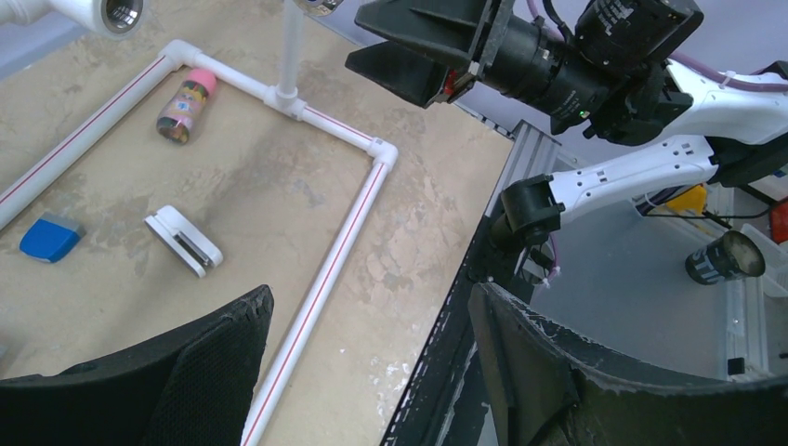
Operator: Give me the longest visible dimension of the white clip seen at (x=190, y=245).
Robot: 10.1 cm
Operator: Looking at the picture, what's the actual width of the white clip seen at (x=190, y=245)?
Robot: 4.0 cm
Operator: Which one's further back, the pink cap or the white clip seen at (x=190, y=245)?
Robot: the pink cap
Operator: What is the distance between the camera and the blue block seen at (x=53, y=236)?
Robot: 46.5 cm
